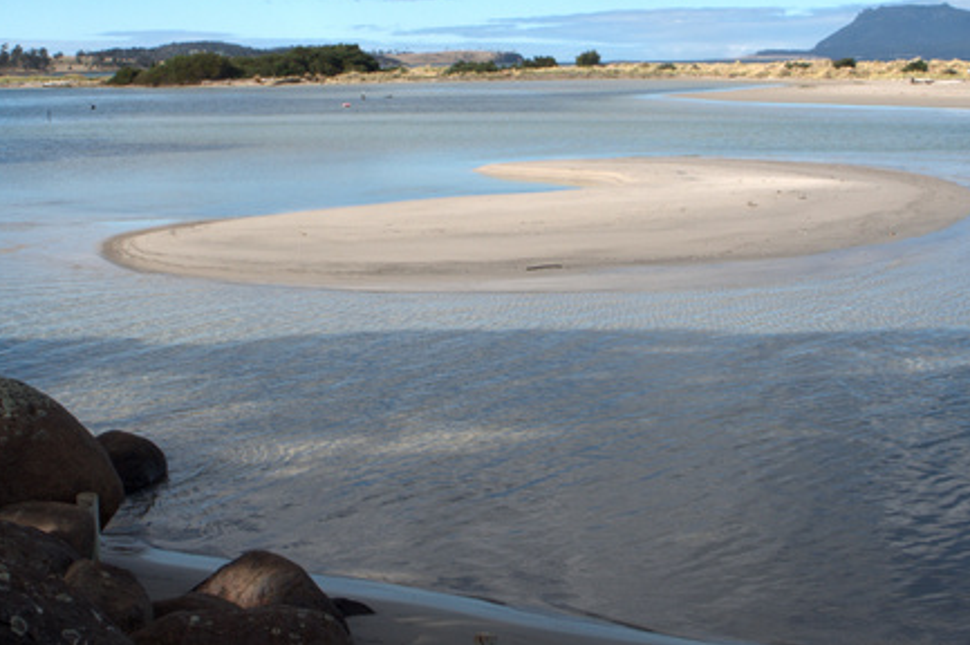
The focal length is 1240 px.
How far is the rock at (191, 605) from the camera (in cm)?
462.9
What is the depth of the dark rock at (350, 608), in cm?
531.2
